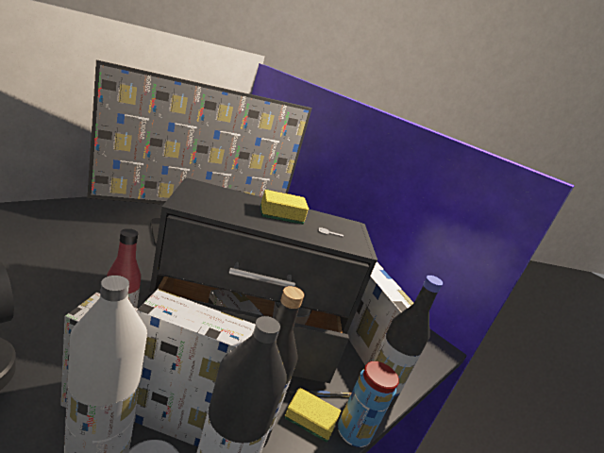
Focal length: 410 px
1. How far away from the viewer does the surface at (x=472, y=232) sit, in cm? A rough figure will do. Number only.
104
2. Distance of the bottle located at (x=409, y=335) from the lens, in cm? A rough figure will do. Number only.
76
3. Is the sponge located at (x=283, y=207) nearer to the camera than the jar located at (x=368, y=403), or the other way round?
jar
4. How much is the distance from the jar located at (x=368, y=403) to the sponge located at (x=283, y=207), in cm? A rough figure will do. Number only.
39
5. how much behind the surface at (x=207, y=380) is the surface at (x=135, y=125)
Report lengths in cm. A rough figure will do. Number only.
43
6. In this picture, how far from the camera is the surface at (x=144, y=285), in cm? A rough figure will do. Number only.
98
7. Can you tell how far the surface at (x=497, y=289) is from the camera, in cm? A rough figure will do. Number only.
102
